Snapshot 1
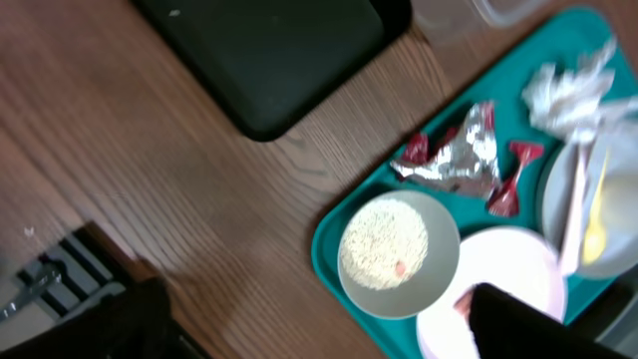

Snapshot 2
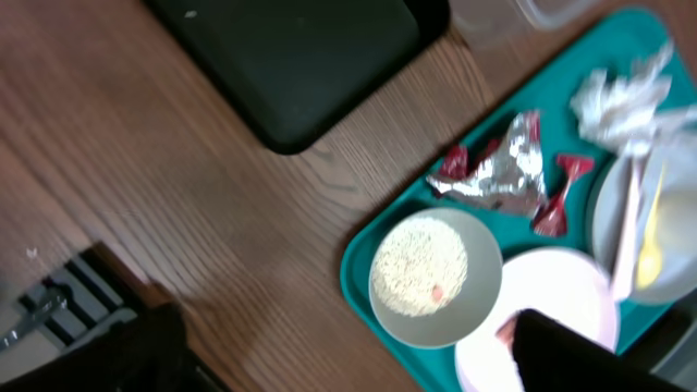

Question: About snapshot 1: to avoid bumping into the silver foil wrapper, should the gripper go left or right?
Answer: left

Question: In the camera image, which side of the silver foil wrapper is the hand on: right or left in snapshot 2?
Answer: left

